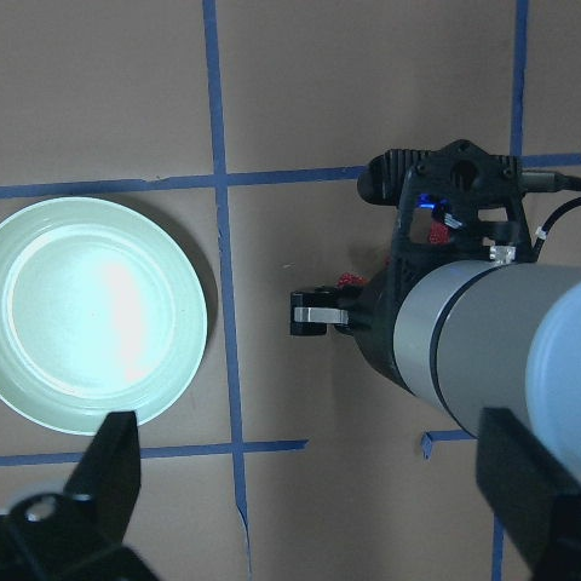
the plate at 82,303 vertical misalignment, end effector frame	1.6 inches down
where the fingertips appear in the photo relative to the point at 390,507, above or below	above
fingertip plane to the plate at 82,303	12.2 inches
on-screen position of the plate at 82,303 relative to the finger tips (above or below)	above
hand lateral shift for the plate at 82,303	6.8 inches left
